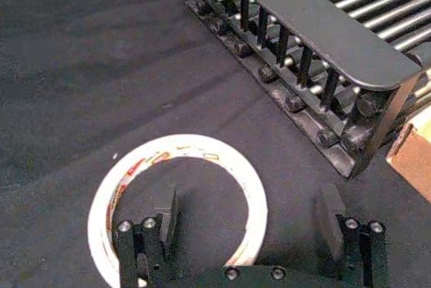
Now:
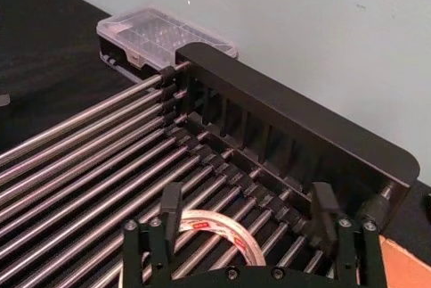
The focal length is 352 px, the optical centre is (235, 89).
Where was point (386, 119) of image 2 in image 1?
out of view
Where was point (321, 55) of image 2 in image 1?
out of view
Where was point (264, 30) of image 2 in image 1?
out of view
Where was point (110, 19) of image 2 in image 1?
out of view
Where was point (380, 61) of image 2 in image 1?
out of view
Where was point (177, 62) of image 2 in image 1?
out of view
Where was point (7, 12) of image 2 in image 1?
out of view
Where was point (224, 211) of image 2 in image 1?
out of view
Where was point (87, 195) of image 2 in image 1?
out of view
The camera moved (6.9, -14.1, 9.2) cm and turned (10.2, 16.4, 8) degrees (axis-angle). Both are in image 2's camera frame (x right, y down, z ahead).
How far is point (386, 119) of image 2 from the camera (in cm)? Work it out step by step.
In image 1: out of view, so can't triangulate
Estimated depth ≈ 32.9 cm
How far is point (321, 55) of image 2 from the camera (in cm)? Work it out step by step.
In image 1: out of view, so can't triangulate
Estimated depth ≈ 34.5 cm
